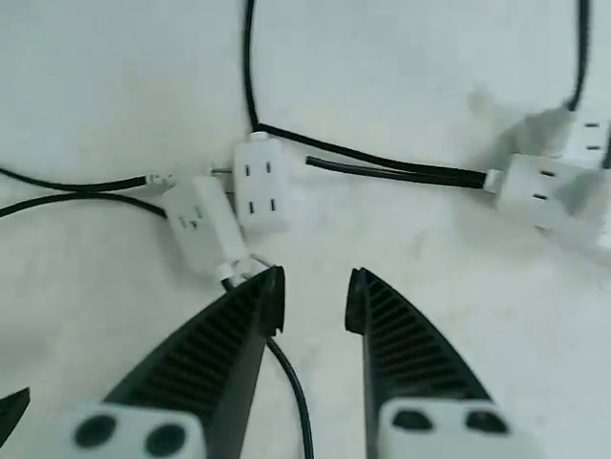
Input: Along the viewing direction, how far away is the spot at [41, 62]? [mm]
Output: It's 280 mm away.
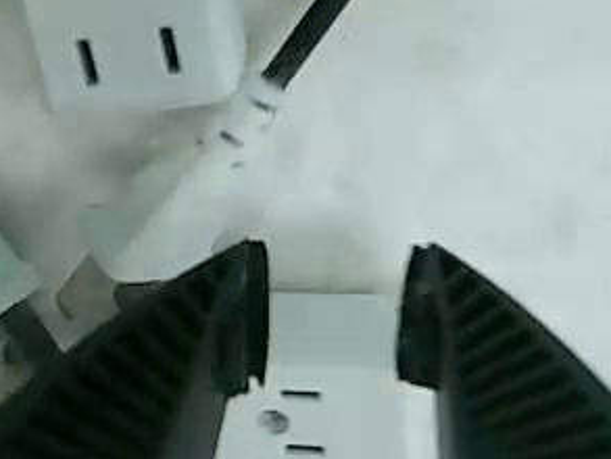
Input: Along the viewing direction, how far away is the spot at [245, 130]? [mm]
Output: It's 149 mm away.
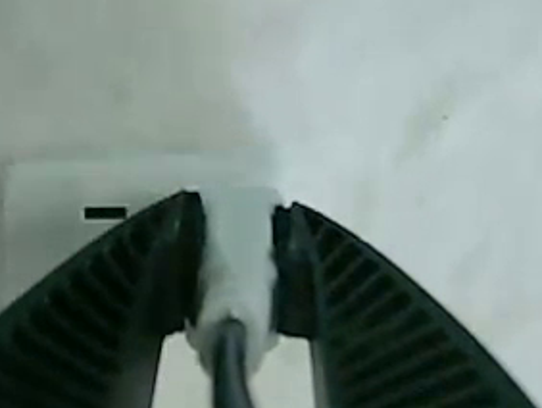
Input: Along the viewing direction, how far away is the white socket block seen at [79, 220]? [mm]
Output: It's 152 mm away.
